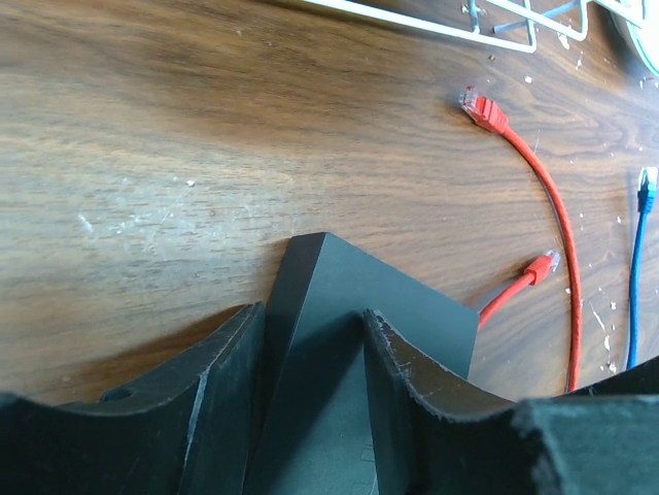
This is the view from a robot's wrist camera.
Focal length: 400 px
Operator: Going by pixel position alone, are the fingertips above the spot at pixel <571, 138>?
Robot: No.
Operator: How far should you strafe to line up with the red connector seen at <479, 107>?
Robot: Probably 92 mm to the right.
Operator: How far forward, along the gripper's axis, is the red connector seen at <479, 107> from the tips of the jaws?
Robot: Close to 135 mm.
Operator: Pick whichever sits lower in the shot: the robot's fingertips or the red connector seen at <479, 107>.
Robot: The robot's fingertips are lower in the shot.
